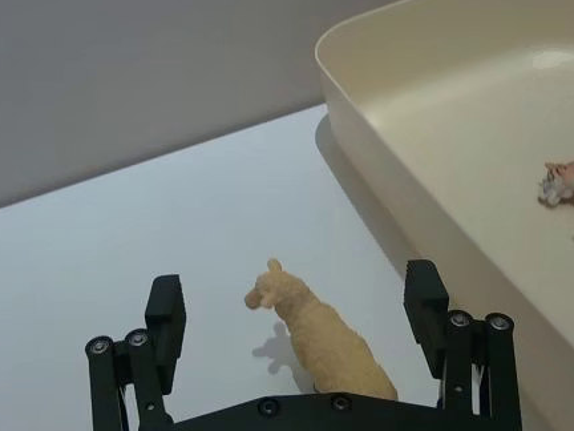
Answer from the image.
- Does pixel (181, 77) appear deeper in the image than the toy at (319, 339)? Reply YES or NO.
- YES
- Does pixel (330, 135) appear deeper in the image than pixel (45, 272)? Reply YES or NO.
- YES
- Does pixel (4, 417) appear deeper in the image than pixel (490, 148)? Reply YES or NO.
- NO
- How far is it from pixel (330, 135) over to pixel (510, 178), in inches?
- About 5.4in
